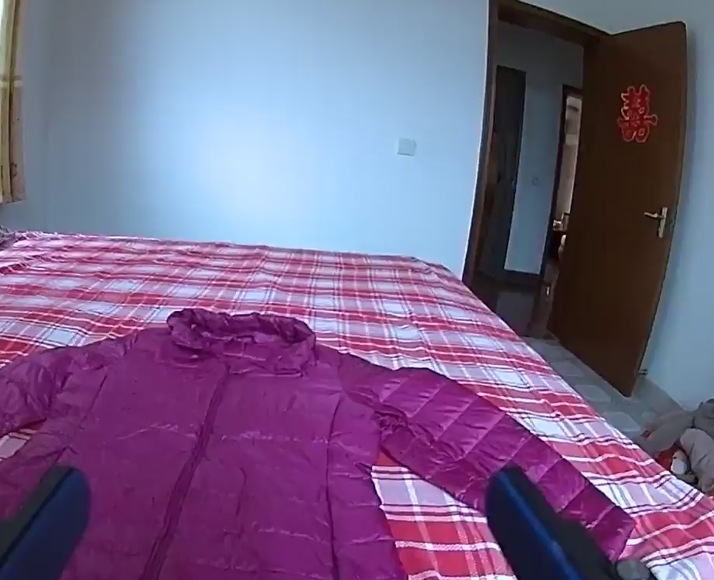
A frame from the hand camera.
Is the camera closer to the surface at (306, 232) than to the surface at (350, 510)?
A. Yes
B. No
B.
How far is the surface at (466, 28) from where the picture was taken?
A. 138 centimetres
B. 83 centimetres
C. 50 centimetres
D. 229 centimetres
D.
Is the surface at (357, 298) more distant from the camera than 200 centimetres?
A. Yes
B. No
B.
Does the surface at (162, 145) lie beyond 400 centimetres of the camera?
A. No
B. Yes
A.
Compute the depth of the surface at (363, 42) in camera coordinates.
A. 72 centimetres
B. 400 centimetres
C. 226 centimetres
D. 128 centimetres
C.
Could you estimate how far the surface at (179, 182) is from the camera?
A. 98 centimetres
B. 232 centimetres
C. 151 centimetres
B.
